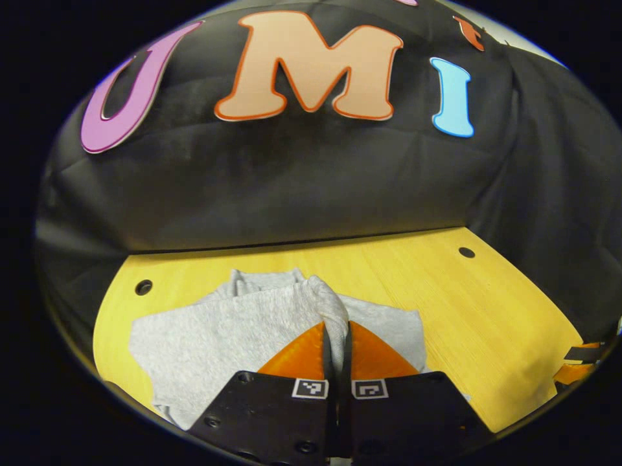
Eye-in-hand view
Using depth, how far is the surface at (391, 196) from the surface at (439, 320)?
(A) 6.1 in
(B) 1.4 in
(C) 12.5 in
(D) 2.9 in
(C)
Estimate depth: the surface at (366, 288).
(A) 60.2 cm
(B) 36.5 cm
(B)
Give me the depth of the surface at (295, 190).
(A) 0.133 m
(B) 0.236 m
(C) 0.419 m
(C)
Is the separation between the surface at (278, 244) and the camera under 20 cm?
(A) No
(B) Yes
(A)
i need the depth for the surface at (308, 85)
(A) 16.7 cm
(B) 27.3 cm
(B)
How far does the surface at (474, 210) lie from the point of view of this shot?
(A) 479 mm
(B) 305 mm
(A)
